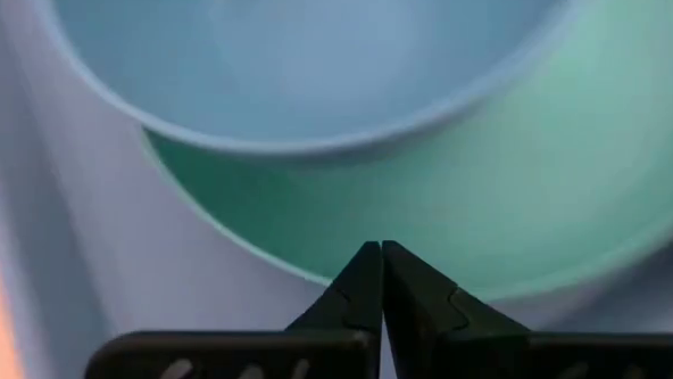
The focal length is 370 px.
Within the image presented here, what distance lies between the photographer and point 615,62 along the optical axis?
158 millimetres

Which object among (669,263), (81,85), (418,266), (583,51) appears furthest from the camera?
(81,85)

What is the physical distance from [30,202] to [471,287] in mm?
195

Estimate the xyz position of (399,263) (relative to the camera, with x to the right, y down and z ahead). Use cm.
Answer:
(1.5, 1.8, 8.7)

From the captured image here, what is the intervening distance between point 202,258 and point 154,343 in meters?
0.128

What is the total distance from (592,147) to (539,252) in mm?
52

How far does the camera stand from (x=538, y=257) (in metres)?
0.140

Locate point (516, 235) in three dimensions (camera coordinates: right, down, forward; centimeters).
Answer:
(7.2, 1.8, 14.6)

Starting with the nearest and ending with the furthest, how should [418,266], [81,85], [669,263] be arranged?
1. [418,266]
2. [669,263]
3. [81,85]

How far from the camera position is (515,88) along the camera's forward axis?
159mm

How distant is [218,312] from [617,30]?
211mm

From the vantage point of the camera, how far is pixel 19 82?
0.617 feet

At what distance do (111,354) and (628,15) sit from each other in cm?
21.9

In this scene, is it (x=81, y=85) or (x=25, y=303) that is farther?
(x=81, y=85)

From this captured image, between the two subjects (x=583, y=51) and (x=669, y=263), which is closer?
(x=669, y=263)

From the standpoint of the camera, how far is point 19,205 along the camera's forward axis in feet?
0.538

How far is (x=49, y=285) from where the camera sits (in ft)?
0.510

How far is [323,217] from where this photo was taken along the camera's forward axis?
154 mm

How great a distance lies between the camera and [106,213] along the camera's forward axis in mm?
166

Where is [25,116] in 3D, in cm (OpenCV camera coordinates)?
(-15.3, -3.6, 18.2)

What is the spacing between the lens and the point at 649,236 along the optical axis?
132 millimetres

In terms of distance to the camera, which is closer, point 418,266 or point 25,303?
point 418,266

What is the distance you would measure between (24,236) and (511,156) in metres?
0.210
